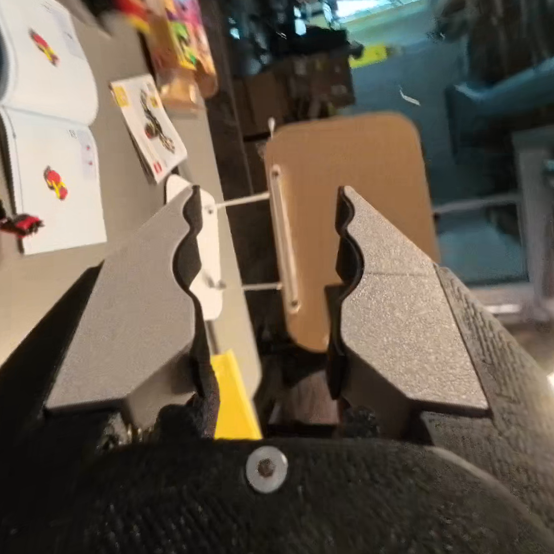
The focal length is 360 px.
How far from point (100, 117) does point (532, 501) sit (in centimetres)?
47.8

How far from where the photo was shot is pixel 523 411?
0.07 metres

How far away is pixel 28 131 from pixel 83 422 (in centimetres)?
35.1

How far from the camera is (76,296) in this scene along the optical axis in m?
0.09

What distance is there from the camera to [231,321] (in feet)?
2.30

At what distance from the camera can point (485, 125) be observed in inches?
183.83

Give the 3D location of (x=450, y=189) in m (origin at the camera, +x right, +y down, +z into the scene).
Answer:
(2.192, -1.153, 4.474)

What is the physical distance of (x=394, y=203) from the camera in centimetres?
52.7

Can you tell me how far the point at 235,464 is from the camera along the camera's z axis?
56 mm

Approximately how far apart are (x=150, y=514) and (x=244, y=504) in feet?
0.04

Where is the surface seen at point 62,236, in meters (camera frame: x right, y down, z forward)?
(-0.212, -0.044, 0.346)

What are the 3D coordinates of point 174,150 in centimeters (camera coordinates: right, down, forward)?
(-16.1, -20.0, 52.5)

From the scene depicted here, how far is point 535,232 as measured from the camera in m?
3.61

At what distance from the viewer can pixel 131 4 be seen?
125mm

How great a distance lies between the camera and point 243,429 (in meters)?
0.51

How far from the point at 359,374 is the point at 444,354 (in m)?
0.02

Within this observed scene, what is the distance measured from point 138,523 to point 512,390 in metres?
0.06
